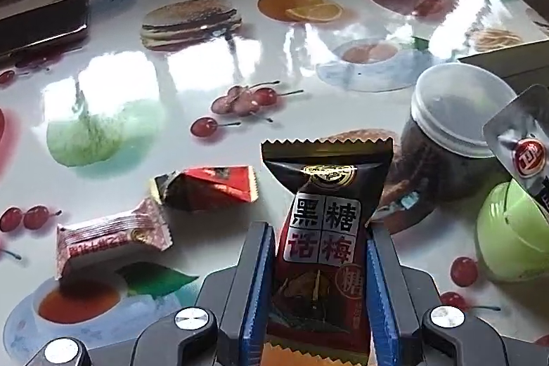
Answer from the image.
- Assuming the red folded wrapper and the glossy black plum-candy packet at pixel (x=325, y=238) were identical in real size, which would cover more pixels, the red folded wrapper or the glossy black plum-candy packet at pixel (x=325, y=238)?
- The glossy black plum-candy packet
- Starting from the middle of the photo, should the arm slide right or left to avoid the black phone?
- Right
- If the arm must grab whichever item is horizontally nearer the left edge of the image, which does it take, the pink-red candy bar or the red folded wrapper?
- The pink-red candy bar
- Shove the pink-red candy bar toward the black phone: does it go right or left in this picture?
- Left
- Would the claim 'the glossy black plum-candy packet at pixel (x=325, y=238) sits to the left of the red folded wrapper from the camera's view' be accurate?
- No
